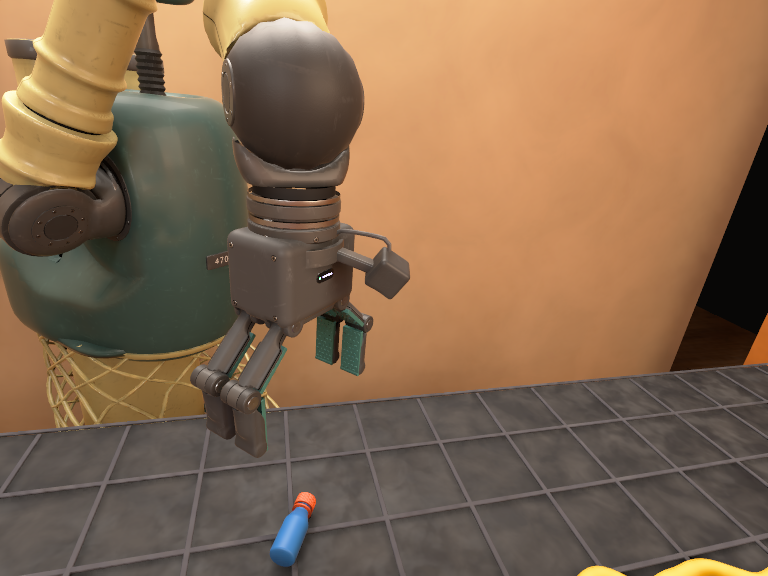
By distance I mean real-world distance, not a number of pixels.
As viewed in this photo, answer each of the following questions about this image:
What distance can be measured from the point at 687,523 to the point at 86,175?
2.986 feet

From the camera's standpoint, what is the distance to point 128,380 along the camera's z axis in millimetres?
1017

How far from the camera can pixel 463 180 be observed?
4.721ft

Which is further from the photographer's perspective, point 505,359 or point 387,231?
point 505,359

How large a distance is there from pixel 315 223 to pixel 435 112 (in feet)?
3.88

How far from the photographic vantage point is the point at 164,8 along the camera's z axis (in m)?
1.07

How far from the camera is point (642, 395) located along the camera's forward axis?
2.377ft

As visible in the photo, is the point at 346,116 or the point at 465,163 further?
the point at 465,163

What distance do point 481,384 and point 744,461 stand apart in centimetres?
124.0

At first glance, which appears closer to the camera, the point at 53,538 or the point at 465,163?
the point at 53,538

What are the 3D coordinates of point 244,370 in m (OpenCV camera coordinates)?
(-0.093, 0.055, 0.287)

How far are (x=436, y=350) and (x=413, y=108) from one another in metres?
0.89

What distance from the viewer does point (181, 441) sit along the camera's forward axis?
1.797ft

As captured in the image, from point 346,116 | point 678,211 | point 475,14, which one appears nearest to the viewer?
point 346,116

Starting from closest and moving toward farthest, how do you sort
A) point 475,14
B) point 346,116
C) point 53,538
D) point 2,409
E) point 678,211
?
1. point 346,116
2. point 53,538
3. point 475,14
4. point 2,409
5. point 678,211

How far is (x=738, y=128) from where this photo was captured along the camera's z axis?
1.62 meters

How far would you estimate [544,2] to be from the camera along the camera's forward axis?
1.28 metres

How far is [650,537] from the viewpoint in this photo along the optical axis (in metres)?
0.47

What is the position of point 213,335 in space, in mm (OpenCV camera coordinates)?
(-350, 98, 879)

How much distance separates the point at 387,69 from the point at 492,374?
1.24 metres

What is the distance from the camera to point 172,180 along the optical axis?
71.3 cm

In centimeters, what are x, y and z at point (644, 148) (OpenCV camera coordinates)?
(94.9, -50.8, 156.0)

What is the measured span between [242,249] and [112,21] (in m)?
0.46
